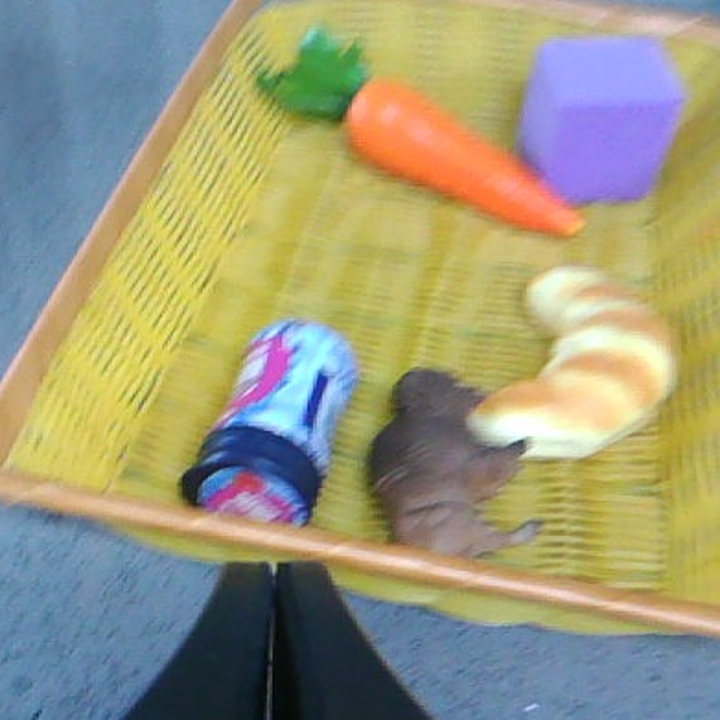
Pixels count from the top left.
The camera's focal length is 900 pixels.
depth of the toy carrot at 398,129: 49 centimeters
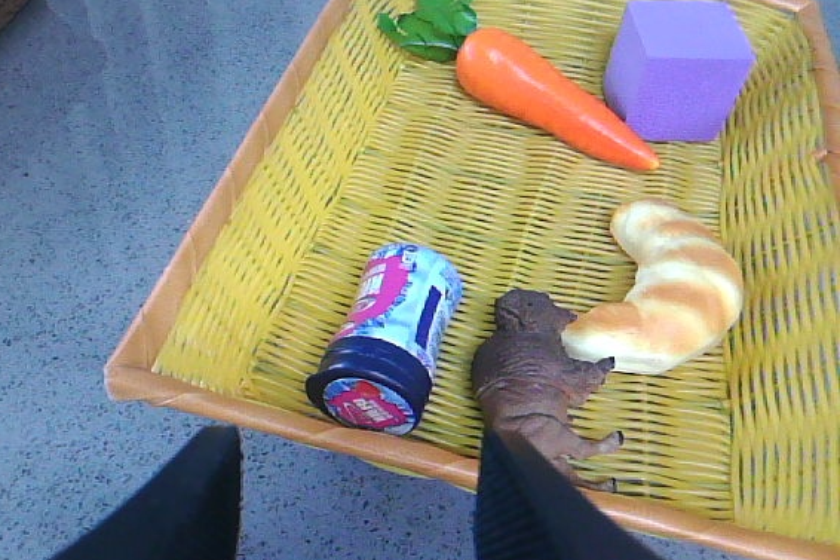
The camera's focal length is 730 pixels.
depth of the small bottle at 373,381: 29 centimeters
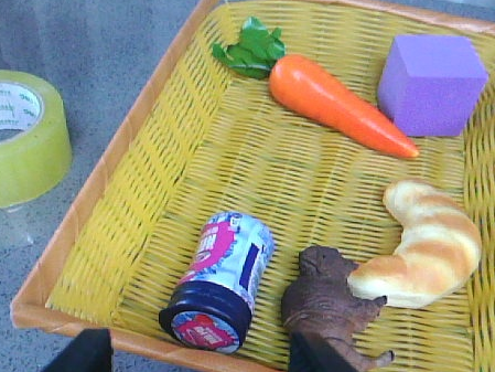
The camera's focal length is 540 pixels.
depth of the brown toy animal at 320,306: 32 centimeters
